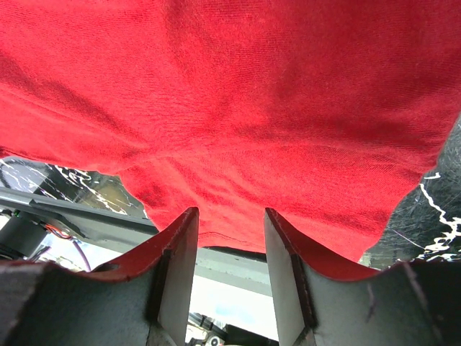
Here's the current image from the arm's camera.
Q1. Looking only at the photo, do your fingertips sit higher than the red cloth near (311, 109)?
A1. No.

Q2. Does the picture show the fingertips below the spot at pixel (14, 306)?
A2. No.

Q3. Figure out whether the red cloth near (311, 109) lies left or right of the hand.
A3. In the photo, the red cloth near (311, 109) is found to the right of the gripper.

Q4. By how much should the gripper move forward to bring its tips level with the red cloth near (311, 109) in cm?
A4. For the fingertips to be even with the red cloth near (311, 109), the arm must advance 1.9 cm.

